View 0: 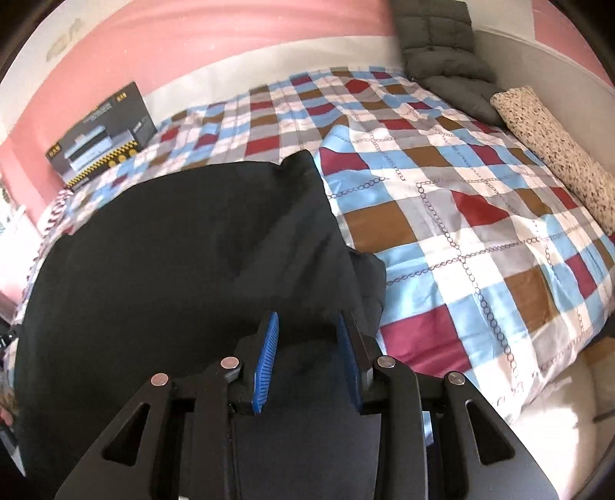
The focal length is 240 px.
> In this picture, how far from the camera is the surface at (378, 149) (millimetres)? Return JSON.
{"result_mm": 372}
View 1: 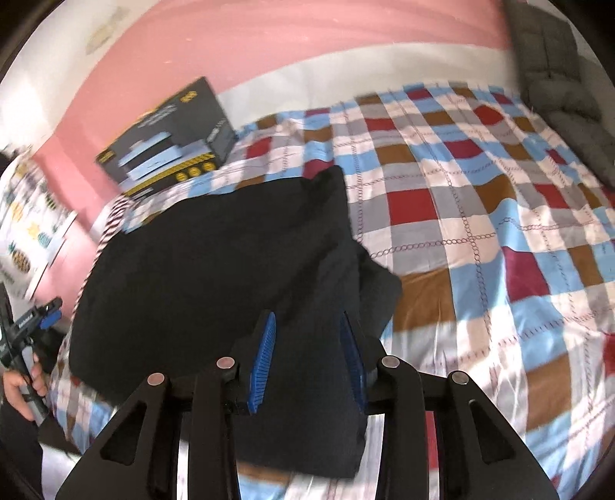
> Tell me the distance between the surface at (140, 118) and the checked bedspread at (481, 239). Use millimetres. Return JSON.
{"result_mm": 780}
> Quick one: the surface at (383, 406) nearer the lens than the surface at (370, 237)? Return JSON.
{"result": true}
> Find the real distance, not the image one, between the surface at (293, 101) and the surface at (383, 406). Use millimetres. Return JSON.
{"result_mm": 763}
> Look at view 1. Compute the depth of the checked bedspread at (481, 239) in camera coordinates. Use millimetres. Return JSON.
{"result_mm": 245}
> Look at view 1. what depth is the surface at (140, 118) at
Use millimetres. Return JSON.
{"result_mm": 437}
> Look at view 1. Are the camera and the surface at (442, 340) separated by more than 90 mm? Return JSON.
{"result": true}
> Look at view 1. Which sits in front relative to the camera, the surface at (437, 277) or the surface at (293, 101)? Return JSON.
{"result": "surface at (437, 277)"}
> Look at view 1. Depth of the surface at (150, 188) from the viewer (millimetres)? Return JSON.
{"result_mm": 640}
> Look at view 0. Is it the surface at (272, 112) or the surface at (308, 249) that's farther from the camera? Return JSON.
{"result": "surface at (272, 112)"}
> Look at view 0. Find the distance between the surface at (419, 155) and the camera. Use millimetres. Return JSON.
{"result_mm": 349}
